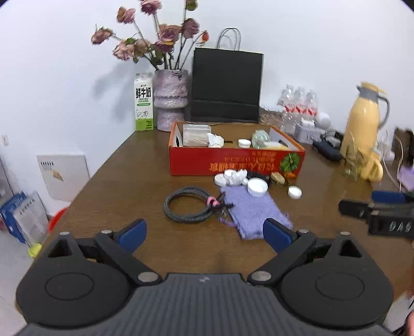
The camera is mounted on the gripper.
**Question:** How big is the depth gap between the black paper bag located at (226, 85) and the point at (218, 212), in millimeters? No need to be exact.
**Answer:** 307mm

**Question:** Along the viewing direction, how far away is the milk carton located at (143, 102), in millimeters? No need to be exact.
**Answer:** 663mm

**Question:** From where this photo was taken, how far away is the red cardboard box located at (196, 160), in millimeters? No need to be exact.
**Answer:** 404mm

